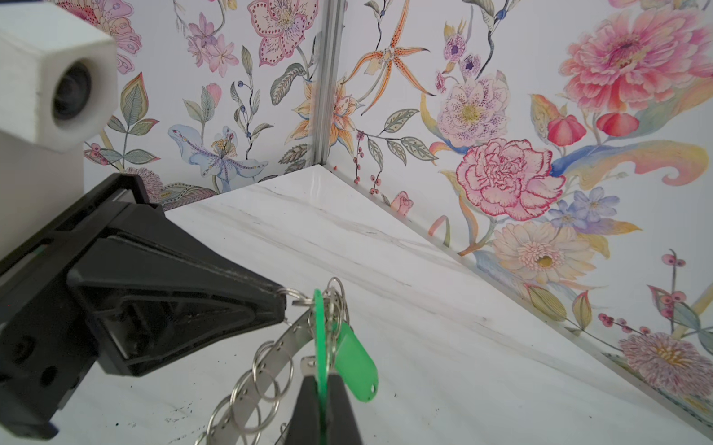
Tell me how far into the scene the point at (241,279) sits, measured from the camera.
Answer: I'd say 12.7 cm.
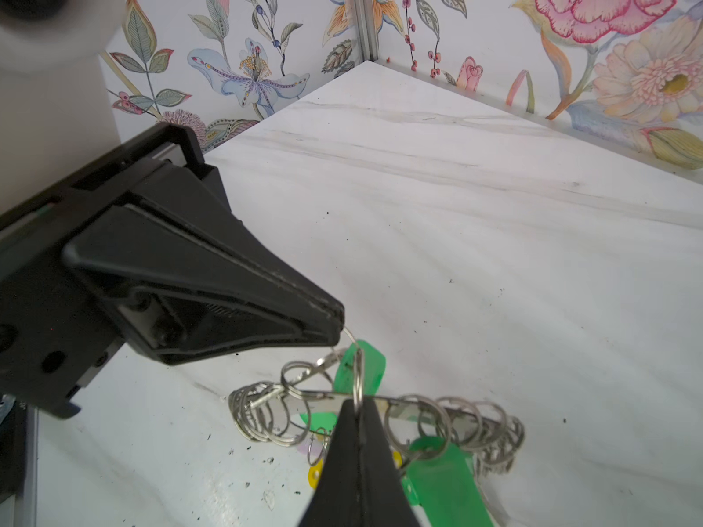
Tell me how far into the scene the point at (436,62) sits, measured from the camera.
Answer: I'd say 55.8 cm.
